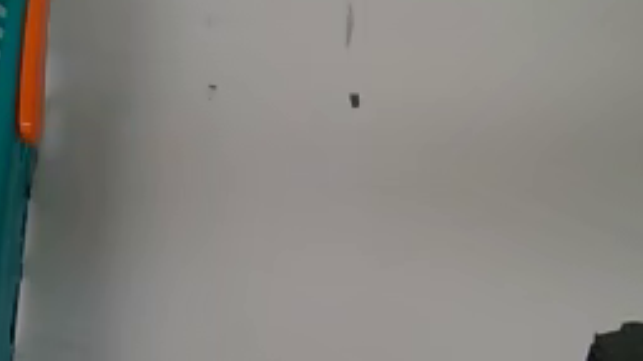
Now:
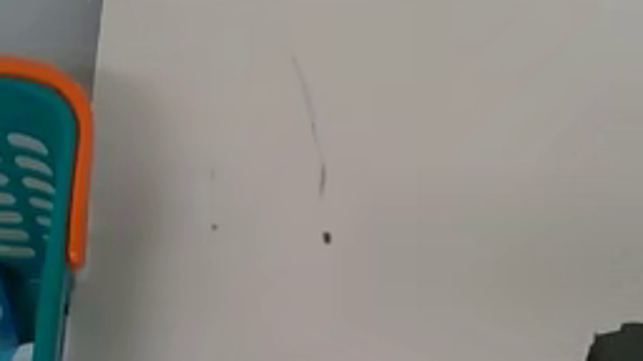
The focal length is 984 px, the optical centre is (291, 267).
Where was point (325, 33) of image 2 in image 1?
out of view
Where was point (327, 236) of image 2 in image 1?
[355, 102]
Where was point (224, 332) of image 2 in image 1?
[226, 219]
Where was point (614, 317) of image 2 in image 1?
out of view
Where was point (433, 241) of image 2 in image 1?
[488, 105]
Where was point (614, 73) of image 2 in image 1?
out of view
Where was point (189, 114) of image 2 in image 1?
out of view
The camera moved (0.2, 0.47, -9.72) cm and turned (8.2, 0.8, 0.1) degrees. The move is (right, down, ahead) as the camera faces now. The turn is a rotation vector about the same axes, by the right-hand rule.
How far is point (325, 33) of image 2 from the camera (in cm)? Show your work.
In image 1: out of view, so can't triangulate
Depth ≈ 56.2 cm
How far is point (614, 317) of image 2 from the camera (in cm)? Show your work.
In image 1: out of view, so can't triangulate
Depth ≈ 48.3 cm
